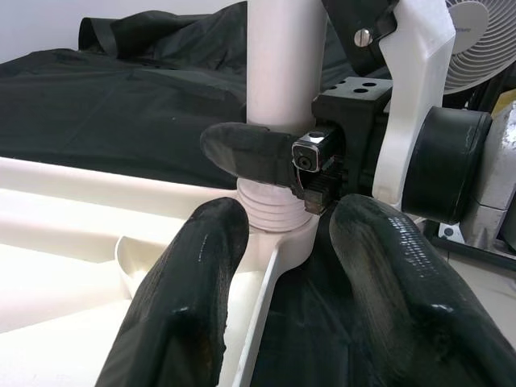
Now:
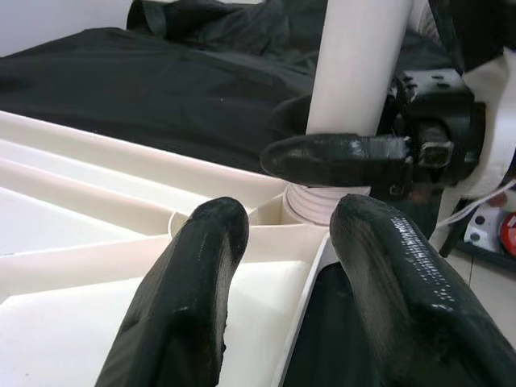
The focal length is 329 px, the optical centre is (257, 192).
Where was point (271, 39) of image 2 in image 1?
[227, 52]
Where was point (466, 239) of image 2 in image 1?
[440, 235]
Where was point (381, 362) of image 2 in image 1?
on the gripper
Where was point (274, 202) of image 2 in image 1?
hidden
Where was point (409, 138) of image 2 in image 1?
moved
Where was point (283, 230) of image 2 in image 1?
hidden
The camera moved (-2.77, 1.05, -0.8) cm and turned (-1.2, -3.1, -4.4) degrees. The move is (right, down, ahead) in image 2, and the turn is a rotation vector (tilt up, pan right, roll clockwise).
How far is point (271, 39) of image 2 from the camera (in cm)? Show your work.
Same point in image 1: (227, 52)
Lens distortion: small
Corrected for the turn = (227, 52) rotated by (1.2, 3.1, 4.4) degrees = (256, 43)
Parallax in x = 256 − 271 = -15 px
Pixels from centre = 256 − 257 = -1 px
Depth = (focal length × move right − pixels from centre × move ahead) ÷ parallax = (329 × (-2.77) − (-1) × (-0.8)) ÷ (-15) = (-911.33 − 0.8) ÷ (-15) = -912.13 ÷ (-15) = 60.8 cm
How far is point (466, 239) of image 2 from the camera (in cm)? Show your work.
Same point in image 1: (440, 235)
Lens distortion: small
Corrected for the turn = (440, 235) rotated by (1.2, 3.1, 4.4) degrees = (460, 244)
Parallax in x = 460 − 466 = -6 px, too small to triangulate
Depth by eye ≈ 90.1 cm
